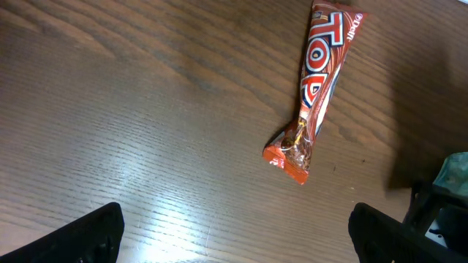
Moving straight along its axis, the tool tip reaches the level of the snack bag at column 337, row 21 after 16.6 centimetres.
In the wrist view, the vertical jog that puts the tool tip in line with the snack bag is 6.8 centimetres up.
I need to move sideways to line up with the snack bag, and the move is 9.2 centimetres right.
